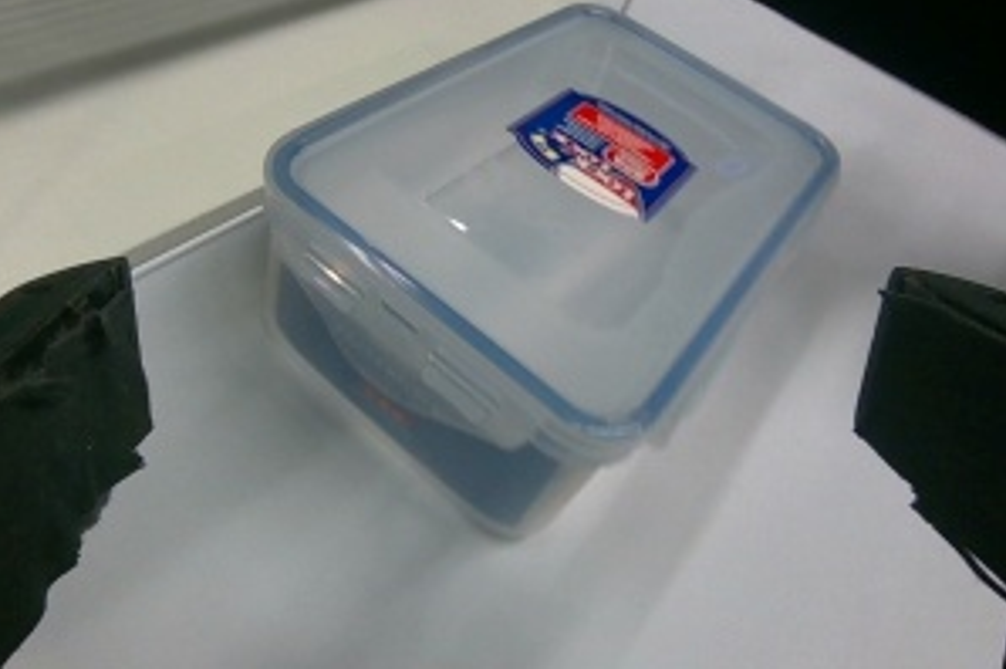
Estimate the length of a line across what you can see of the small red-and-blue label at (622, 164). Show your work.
Real size ~ 5.1 cm
Opposite edges: (538, 108), (670, 196)
Size in pixels = sqrt((670 - 538)**2 + (196 - 108)**2) = 159 px
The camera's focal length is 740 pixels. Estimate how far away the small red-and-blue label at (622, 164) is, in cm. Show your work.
Depth = focal length * real size / size in pixels = 740 * 5.1 / 159 = 23.7 cm
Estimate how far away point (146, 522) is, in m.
0.19
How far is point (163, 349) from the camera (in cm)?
22.5
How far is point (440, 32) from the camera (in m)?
0.37
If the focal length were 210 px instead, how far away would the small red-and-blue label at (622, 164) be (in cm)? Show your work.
Depth = focal length * real size / size in pixels = 210 * 5.1 / 159 = 6.7 cm
